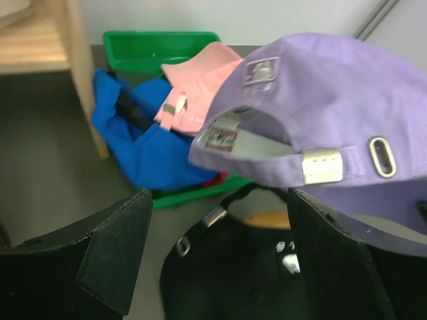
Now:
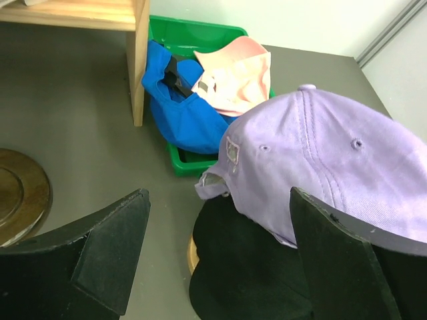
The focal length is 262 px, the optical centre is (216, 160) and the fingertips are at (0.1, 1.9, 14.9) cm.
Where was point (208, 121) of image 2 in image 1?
[172, 154]
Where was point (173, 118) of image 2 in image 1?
[128, 160]
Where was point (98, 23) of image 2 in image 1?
[24, 66]
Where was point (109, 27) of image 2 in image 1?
[39, 68]
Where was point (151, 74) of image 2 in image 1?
[100, 111]
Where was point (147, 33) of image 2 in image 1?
[88, 65]
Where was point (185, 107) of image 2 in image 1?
[143, 143]
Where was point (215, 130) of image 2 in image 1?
[182, 163]
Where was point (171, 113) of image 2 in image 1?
[125, 154]
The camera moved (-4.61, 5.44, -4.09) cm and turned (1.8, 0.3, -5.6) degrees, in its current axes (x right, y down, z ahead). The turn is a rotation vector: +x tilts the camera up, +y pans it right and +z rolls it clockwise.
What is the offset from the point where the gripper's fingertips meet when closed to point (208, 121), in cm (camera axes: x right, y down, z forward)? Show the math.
Match in image 1: (172, 154)
Lens distortion: small
Without the rotation = (172, 154) rotated by (-1.8, -0.3, 5.6) degrees = (171, 158)
Shift in x = 171 - 208 = -37 px
Pixels from centre = 171 - 216 = -45 px
Depth = (focal length · move right - pixels from centre · move ahead) / shift = (262 · (-4.61) - (-45) · (-4.09)) / (-37) = (-1207.82 - 184.05) / (-37) = -1391.87 / (-37) = 37.6 cm
Right of the camera = (x - centre x) · depth / focal length = (208 - 216) · 37.6 / 262 = -1.1 cm
Down from the camera = (y - centre y) · depth / focal length = (121 - 160) · 37.6 / 262 = -5.6 cm
Offset = (right, down, depth) - fingertips = (-1.1, -5.6, 37.6) - (0.1, 1.9, 14.9) = (-1.2, -7.5, 22.7) cm
Is that point where the fingertips would close? no
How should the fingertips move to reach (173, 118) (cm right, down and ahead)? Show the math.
Match in image 1: (128, 160)
Lens distortion: small
Without the rotation = (128, 160) rotated by (-1.8, -0.3, 5.6) degrees = (126, 160)
Shift in x = 126 - 173 = -47 px
Pixels from centre = 126 - 216 = -90 px
Depth = (focal length · move right - pixels from centre · move ahead) / shift = (262 · (-4.61) - (-90) · (-4.09)) / (-47) = (-1207.82 - 368.1) / (-47) = -1575.92 / (-47) = 33.5 cm
Right of the camera = (x - centre x) · depth / focal length = (173 - 216) · 33.5 / 262 = -5.5 cm
Down from the camera = (y - centre y) · depth / focal length = (118 - 160) · 33.5 / 262 = -5.4 cm
Offset = (right, down, depth) - fingertips = (-5.5, -5.4, 33.5) - (0.1, 1.9, 14.9) = (-5.6, -7.3, 18.6) cm
Is that point where the fingertips would close? no
